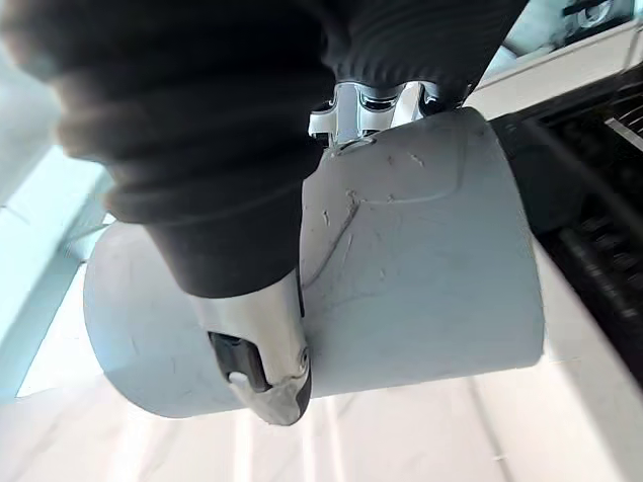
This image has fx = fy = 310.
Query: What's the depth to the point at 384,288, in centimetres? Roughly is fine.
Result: It's 8 cm away.
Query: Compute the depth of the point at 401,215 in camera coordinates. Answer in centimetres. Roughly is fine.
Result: 9 cm, roughly.
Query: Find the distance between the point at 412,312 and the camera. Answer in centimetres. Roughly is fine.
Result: 9 cm or so.
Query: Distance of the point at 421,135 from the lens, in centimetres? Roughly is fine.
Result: Somewhere near 9 cm.
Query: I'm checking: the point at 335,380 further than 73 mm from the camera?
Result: Yes.
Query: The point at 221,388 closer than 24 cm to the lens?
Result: Yes.
